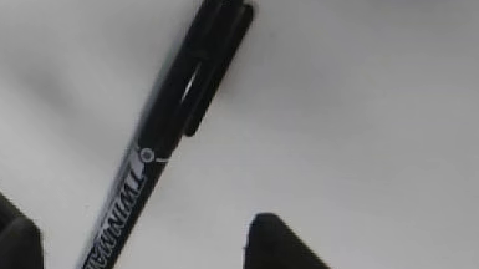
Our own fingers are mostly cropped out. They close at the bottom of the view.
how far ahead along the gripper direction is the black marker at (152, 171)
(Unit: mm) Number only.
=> 45
